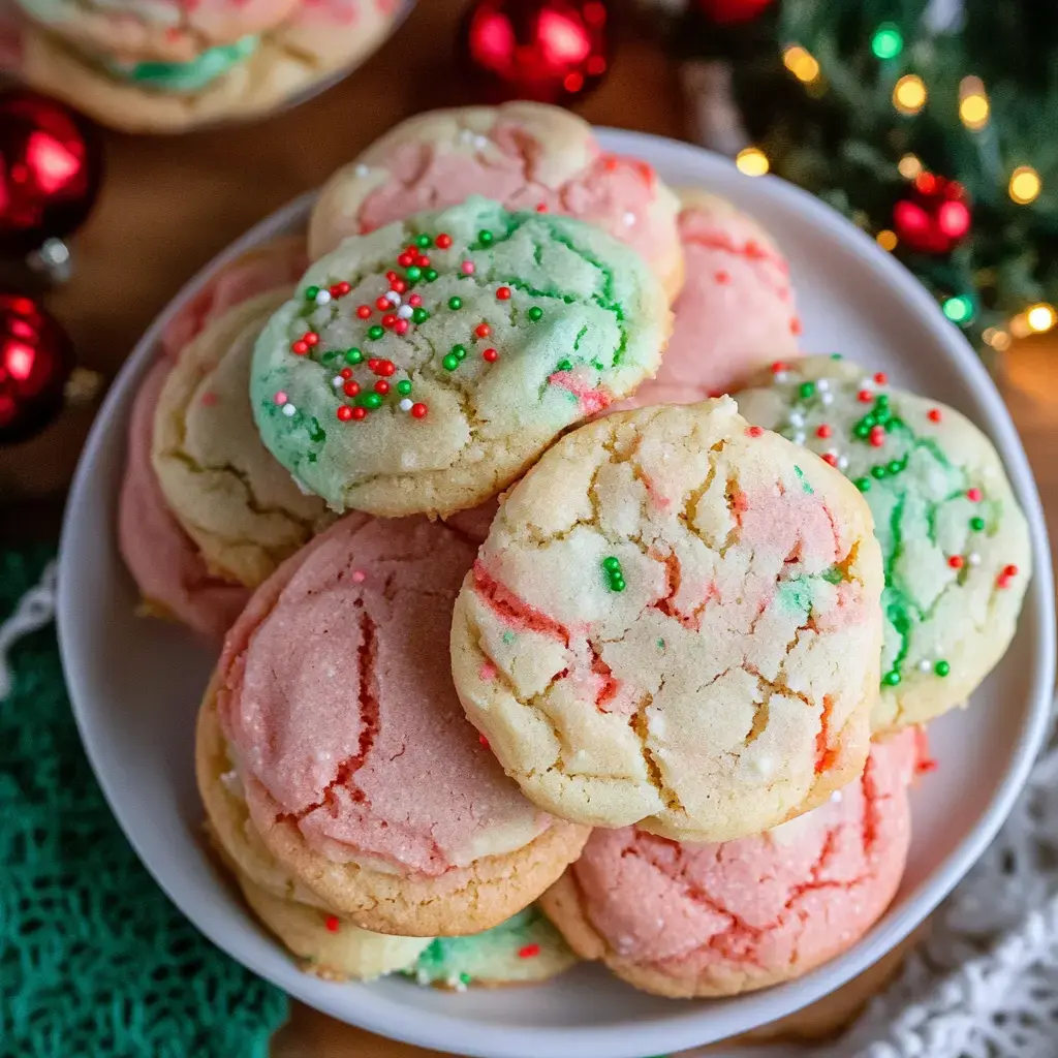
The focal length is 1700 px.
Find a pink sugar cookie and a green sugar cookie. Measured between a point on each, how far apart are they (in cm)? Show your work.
Pink sugar cookie: at (379, 740), depth ≈ 31.3 cm
Green sugar cookie: at (450, 353), depth ≈ 30.3 cm
Difference across the image ≈ 7.2 cm
Depth difference = 31.3 - 30.3 = 1.0 cm
Distance = √(difference across the image² + depth difference²) = √(7.2² + 1.0²) = 7.3 cm
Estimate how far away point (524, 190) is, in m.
0.345
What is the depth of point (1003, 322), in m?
0.399
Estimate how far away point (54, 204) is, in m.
0.378
